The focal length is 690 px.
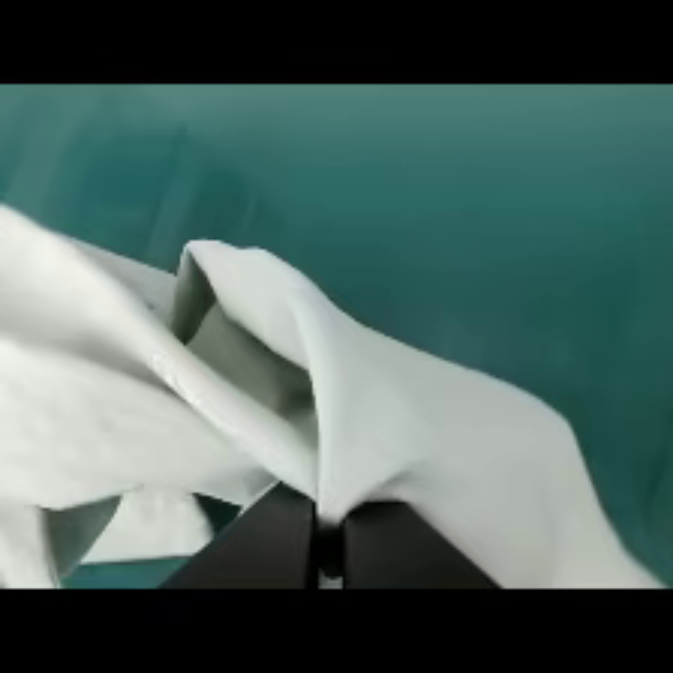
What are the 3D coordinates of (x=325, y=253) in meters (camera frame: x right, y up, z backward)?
(0.023, 0.081, -0.465)

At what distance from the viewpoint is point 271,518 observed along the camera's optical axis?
129 mm

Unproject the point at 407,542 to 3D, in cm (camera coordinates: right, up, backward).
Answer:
(2.0, -2.9, -11.7)

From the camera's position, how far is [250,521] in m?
0.128

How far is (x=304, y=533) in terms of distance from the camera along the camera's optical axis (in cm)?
12.5

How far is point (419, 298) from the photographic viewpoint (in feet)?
1.434

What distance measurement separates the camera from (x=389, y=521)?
12.7 cm

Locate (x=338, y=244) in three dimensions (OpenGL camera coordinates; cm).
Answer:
(3.1, 8.7, -46.4)

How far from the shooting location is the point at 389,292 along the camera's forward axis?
445 millimetres

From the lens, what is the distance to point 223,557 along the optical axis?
0.113 metres

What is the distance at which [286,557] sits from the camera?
0.114m

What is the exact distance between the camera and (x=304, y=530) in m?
0.126
